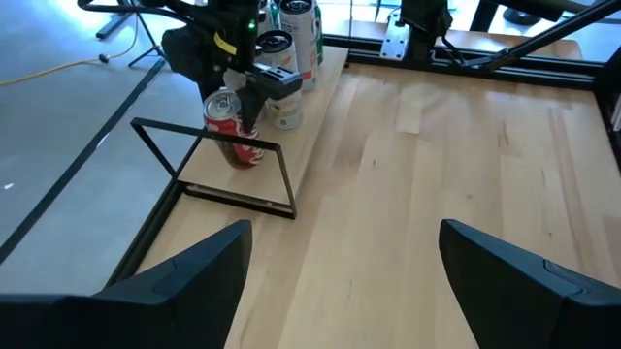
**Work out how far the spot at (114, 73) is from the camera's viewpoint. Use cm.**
Roughly 219.0 cm.

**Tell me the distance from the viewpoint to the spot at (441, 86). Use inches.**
Roughly 25.9 in.

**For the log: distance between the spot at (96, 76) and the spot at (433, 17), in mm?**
Roughly 2404 mm.

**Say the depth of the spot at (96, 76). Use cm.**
Roughly 218.8 cm.

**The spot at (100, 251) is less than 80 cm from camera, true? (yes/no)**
No.

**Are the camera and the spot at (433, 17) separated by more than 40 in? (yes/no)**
No.

